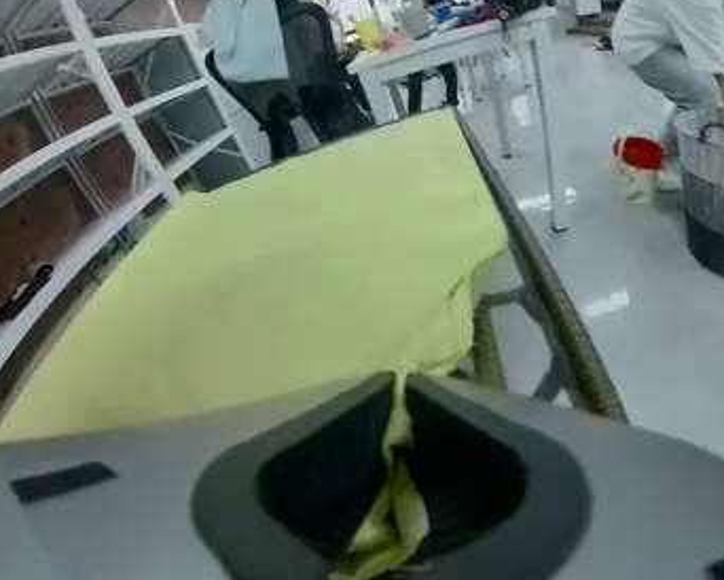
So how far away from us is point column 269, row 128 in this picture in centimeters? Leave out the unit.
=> 123
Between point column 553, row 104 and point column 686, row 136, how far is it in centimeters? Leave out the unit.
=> 40
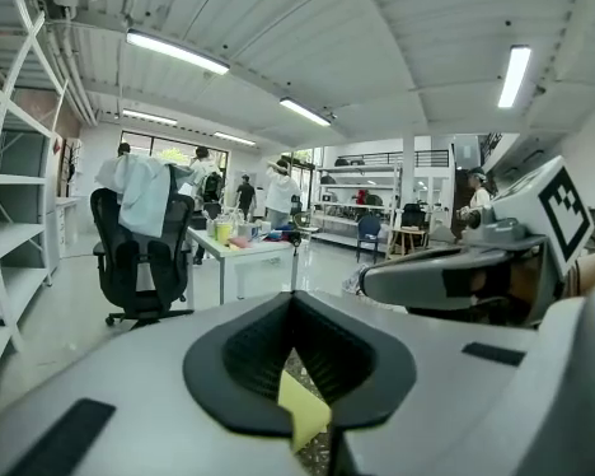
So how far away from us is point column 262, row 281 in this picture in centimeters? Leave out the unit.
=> 238
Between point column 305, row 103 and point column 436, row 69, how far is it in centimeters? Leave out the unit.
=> 225
